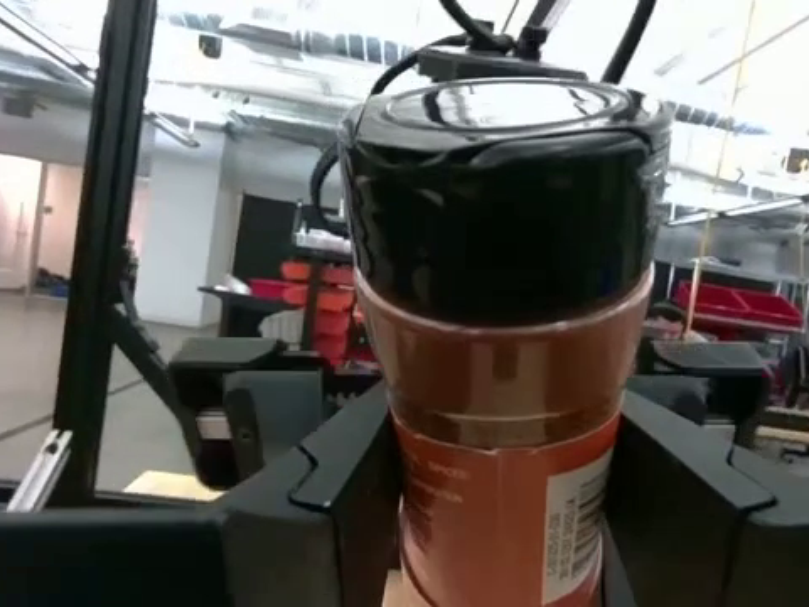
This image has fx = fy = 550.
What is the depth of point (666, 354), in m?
0.164
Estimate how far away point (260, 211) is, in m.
4.076
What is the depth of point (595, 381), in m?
0.074
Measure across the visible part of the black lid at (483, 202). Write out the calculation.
Actual span ≈ 3.8 cm
Endpoints: (348, 202), (654, 202)
Span in pixels = 654 - 348 = 306 px
